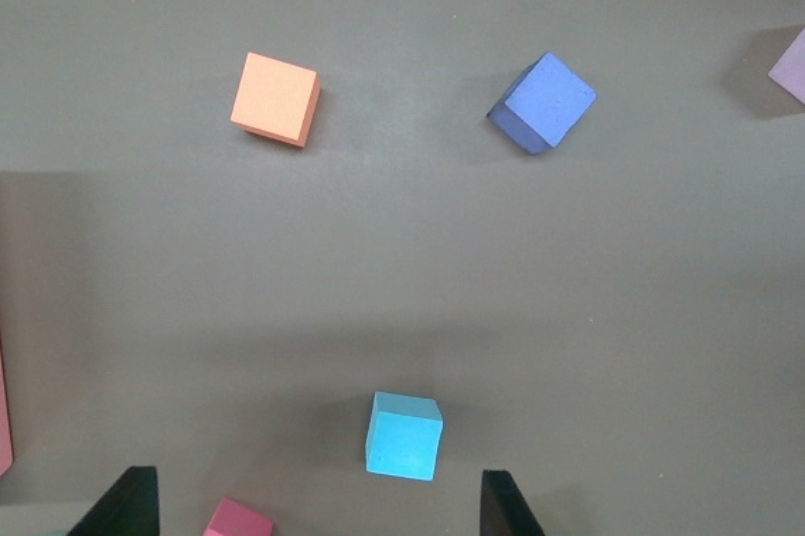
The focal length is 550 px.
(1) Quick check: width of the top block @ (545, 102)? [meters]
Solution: roughly 0.073 meters
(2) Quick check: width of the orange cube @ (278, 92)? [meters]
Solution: roughly 0.063 meters
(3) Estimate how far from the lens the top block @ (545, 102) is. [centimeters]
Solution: Depth: 46.2 centimeters.
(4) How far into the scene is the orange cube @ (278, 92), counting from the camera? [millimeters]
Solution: Its depth is about 454 millimeters.
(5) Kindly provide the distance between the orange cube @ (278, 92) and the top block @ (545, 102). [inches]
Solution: My estimate is 8.9 inches.
